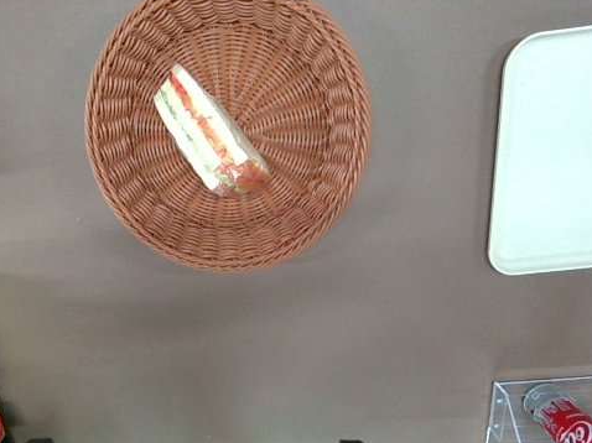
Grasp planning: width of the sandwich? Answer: 54 millimeters.
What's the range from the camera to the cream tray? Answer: 538 millimeters.
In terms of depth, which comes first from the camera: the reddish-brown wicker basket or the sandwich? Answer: The sandwich.
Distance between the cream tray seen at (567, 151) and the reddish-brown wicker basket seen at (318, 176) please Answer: 283 millimeters.
